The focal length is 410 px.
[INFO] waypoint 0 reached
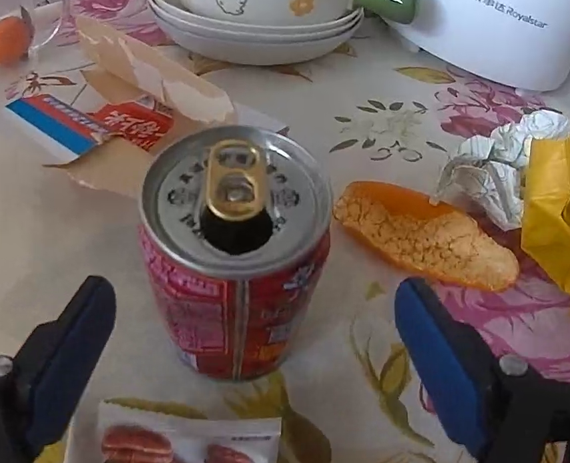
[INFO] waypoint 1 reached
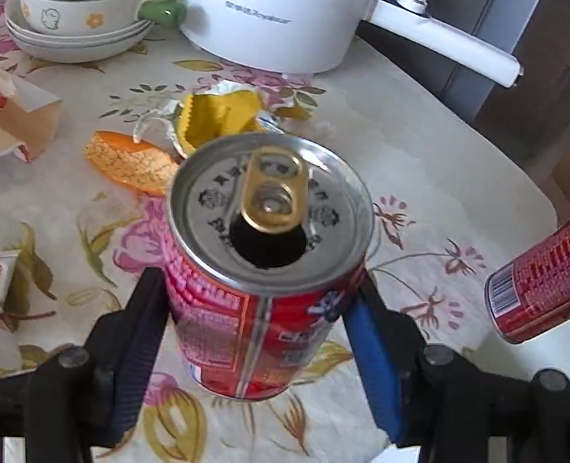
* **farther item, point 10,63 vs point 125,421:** point 10,63
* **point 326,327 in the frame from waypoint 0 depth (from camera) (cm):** 17
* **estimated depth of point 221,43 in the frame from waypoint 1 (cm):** 38
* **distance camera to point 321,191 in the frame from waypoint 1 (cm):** 9
